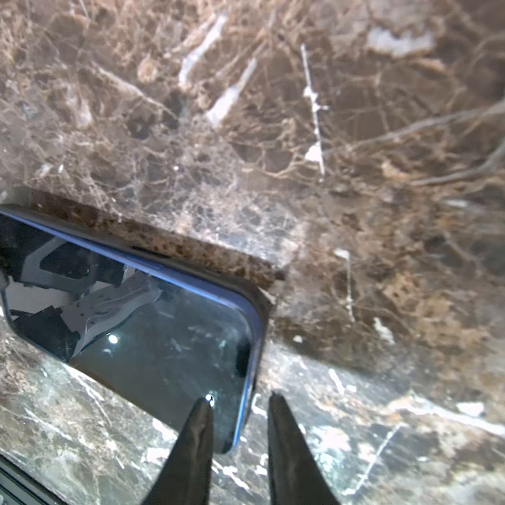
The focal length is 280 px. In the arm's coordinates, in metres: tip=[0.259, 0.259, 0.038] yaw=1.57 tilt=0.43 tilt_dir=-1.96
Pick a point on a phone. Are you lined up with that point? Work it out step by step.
Phone: at (157, 325)
Going straight down, the gripper lands at: (251, 383)
Offset right in the picture ≈ -0.040 m
Offset up in the picture ≈ 0.015 m
Picture right, in the arm's axes = (cos(yaw), sin(yaw)) = (cos(1.57), sin(1.57)) = (0.001, 1.000)
Picture up, in the arm's axes = (-sin(yaw), cos(yaw)) = (-1.000, 0.001)
Move = offset right * picture right + offset up * picture up = -0.040 * (0.001, 1.000) + 0.015 * (-1.000, 0.001) = (-0.015, -0.040) m
New position = tip + move = (0.259, 0.259) + (-0.015, -0.040) = (0.244, 0.219) m
Distance to move = sqrt((-0.015)^2 + (-0.040)^2) = 0.043 m
Lined up (within 0.02 m)? 0.043 >= 0.02, so no
